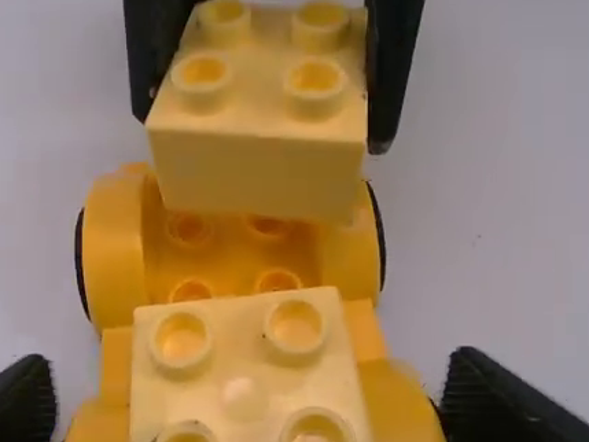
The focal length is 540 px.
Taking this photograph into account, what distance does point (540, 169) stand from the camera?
15.3cm

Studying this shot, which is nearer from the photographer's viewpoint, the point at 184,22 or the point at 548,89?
the point at 184,22

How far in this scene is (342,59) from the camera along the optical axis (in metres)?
0.089

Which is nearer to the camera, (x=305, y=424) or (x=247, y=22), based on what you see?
(x=305, y=424)

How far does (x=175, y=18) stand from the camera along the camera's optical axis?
3.50 inches

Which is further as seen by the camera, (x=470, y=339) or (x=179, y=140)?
(x=470, y=339)

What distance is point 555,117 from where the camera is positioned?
16.6 cm

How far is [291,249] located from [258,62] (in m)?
0.038

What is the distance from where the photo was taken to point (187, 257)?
0.107 m

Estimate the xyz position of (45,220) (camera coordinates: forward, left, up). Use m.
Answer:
(0.137, 0.066, 0.000)

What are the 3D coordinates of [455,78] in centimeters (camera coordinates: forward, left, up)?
(17.5, -5.2, 4.6)

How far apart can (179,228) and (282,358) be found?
44 millimetres

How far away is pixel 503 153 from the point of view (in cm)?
15.7

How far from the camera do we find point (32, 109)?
16.1cm

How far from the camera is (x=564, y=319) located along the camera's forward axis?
12.7cm

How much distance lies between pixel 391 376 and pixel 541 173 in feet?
0.312

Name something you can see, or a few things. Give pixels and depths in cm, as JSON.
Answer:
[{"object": "pale yellow block", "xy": [247, 397], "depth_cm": 7.4}]

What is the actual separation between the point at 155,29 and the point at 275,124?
25 mm
